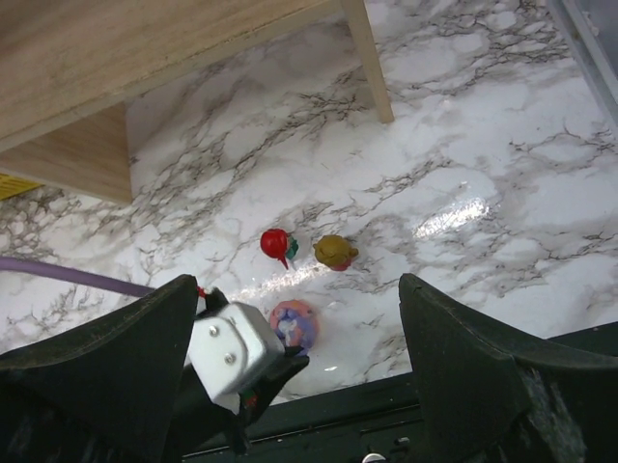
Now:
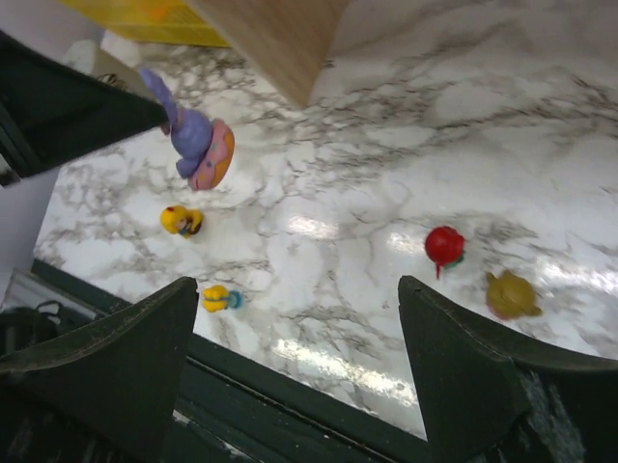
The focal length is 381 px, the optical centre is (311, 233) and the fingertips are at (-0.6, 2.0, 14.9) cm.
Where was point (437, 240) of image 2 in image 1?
[268, 242]
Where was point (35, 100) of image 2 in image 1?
out of view
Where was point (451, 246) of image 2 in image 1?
[277, 240]
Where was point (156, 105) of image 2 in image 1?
out of view
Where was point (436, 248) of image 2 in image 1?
[270, 248]
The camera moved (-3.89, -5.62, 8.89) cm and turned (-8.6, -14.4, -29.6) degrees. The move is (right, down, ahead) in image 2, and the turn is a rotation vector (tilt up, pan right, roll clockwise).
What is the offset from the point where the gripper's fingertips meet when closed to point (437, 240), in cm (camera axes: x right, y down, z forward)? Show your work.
In image 1: (268, 242)
Lens distortion: small
With the camera's turn undone = (268, 242) rotated by (8.6, 14.4, 29.6) degrees = (376, 189)
Parallax in x = 376 - 437 = -61 px
Pixels from centre = 376 - 311 = 65 px
Depth = (focal length × move right - pixels from centre × move ahead) / parallax = (381 × (-3.89) - 65 × 8.89) / (-61) = (-1482.09 - 577.85) / (-61) = -2059.94 / (-61) = 33.8 cm
Right of the camera = (x - centre x) × depth / focal length = (437 - 311) × 33.8 / 381 = 11.2 cm
Down from the camera = (y - centre y) × depth / focal length = (240 - 233) × 33.8 / 381 = 0.6 cm
From the fingertips = (right, down, depth) - fingertips = (11.2, 0.6, 33.8) - (-0.6, 2.0, 14.9) = (11.8, -1.4, 18.9) cm
Is that point where the fingertips would close? no
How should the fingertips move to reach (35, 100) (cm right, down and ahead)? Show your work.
In image 1: out of view, so can't triangulate
Estimated depth ≈ 20.0 cm
Right of the camera ≈ -14.8 cm
Down from the camera ≈ -7.1 cm
From the fingertips = (right, down, depth) - fingertips = (-14.8, -7.1, 20.0) - (-0.6, 2.0, 14.9) = (-14.2, -9.1, 5.1) cm
Is that point where the fingertips would close? no
